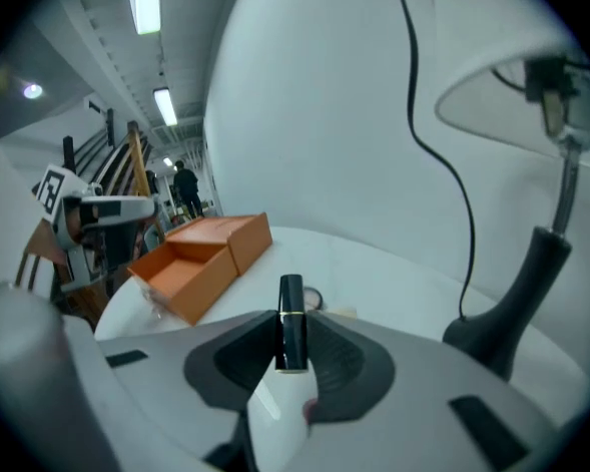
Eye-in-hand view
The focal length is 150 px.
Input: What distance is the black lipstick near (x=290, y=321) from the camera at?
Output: 10.4 centimetres or so.
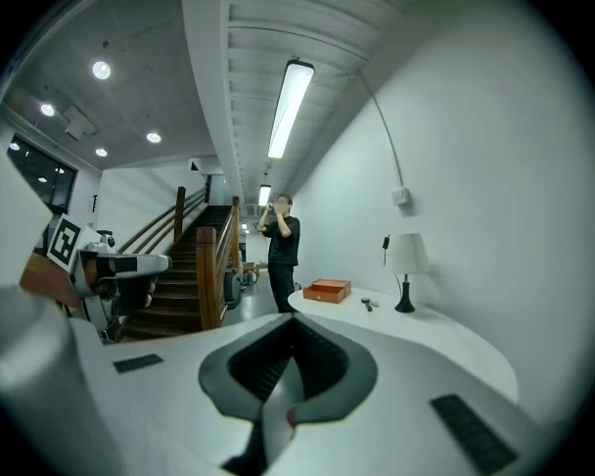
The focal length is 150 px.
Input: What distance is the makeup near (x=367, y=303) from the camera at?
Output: 72.2 centimetres or so.
